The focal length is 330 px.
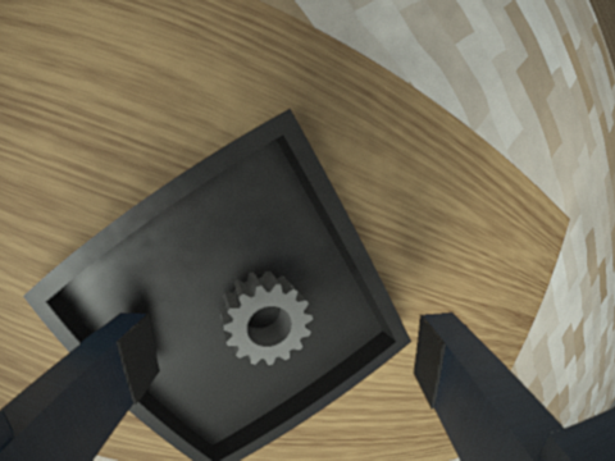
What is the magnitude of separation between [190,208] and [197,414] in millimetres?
85

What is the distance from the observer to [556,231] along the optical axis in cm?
18.5

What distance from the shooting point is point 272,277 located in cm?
11.2

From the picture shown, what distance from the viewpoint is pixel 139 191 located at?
3.94 inches

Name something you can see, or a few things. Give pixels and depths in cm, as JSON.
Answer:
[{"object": "tray", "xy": [203, 263], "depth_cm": 10.9}, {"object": "gear", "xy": [273, 333], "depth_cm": 11.6}]

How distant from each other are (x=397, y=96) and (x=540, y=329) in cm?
20.7

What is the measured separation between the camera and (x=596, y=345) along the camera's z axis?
0.913 ft

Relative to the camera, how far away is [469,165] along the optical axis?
145 millimetres

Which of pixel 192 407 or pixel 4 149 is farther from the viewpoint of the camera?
pixel 192 407

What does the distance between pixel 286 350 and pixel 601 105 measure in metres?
0.31

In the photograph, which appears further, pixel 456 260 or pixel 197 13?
pixel 456 260

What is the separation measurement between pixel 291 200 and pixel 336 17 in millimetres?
74

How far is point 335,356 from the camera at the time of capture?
0.443 ft

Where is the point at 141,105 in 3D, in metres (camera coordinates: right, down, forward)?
(-0.054, -0.041, 0.095)

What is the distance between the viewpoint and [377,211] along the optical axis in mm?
132

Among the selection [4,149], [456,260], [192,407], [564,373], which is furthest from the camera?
[564,373]

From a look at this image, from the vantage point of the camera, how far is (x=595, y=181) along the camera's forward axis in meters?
0.20

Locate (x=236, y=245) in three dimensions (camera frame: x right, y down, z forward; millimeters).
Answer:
(-24, 5, 112)
